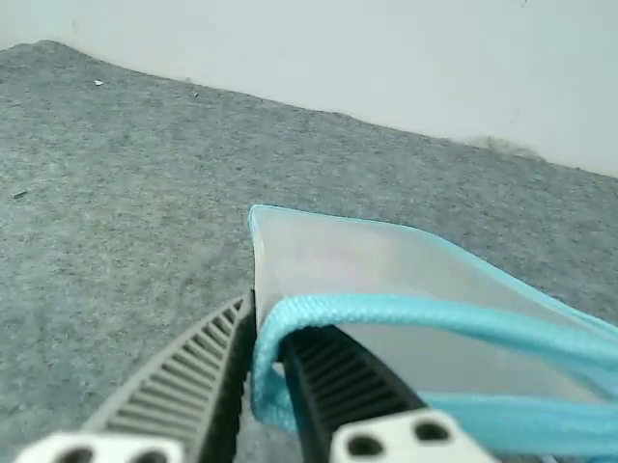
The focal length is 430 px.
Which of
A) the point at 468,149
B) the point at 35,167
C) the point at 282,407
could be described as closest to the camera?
the point at 282,407

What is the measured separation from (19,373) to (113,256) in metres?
0.081

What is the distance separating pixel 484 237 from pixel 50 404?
0.273 m

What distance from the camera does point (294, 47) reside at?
393mm

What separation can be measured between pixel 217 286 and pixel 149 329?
44 mm

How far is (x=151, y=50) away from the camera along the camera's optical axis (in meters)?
0.434

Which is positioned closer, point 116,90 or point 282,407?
point 282,407

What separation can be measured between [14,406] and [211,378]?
0.522 ft

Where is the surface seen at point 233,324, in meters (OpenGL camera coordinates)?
(-0.019, -0.024, -0.114)

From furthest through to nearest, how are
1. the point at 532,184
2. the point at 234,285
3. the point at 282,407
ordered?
the point at 532,184 > the point at 234,285 > the point at 282,407

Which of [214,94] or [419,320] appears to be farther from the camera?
[214,94]

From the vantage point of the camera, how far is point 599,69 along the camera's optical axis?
0.336 meters

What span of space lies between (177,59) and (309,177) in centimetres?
20.3

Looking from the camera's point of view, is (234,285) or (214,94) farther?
(214,94)

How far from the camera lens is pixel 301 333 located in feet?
0.365

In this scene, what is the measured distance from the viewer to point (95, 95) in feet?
1.325

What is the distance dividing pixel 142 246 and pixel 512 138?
1.040 ft

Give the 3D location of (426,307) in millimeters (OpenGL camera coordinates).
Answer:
(32, -20, -117)

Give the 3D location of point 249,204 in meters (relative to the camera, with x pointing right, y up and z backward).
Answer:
(-0.042, 0.021, -0.312)

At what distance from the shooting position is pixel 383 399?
0.282 feet

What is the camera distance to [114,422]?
0.257 ft

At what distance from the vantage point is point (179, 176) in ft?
1.077

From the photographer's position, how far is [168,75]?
44.4 centimetres
